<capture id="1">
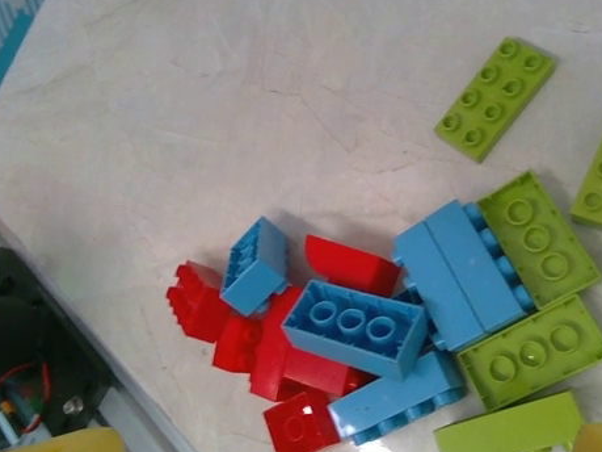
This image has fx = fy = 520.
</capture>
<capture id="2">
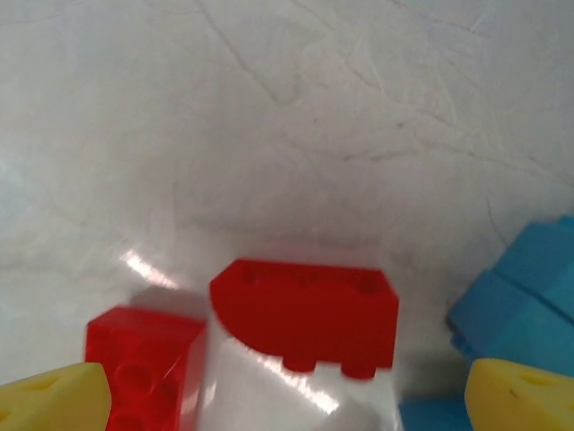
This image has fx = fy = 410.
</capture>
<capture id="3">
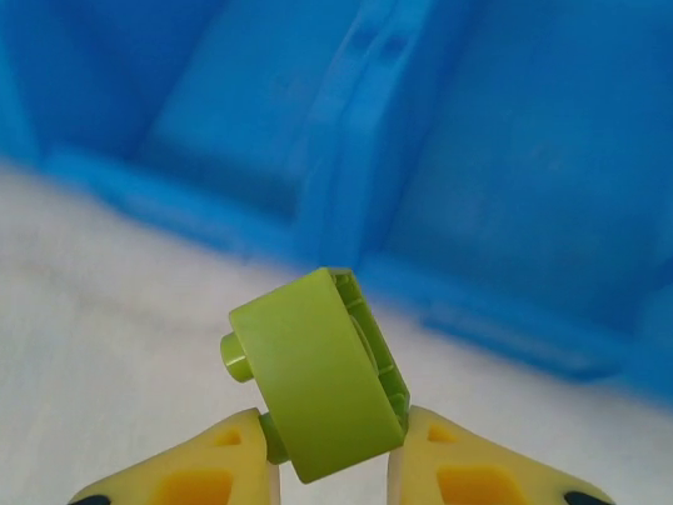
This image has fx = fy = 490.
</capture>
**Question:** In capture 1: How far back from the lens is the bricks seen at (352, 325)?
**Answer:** About 252 mm.

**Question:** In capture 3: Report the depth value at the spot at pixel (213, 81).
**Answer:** Depth: 295 mm.

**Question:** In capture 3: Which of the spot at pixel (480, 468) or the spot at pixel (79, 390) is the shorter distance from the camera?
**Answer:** Going with the spot at pixel (480, 468).

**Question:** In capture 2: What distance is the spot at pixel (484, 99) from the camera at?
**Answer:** About 122 mm.

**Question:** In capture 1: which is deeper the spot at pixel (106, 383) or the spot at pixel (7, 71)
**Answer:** That would be the spot at pixel (7, 71).

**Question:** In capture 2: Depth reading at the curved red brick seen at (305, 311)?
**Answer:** The camera is 101 mm from the curved red brick seen at (305, 311).

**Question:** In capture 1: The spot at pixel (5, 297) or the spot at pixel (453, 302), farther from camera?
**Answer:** The farther one is the spot at pixel (5, 297).

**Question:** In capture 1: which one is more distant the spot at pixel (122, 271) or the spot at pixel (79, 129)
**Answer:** I'd go with the spot at pixel (79, 129).

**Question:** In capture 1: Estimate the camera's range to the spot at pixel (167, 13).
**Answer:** Depth: 452 mm.

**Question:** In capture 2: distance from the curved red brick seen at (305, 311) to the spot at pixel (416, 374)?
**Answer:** Around 55 mm.

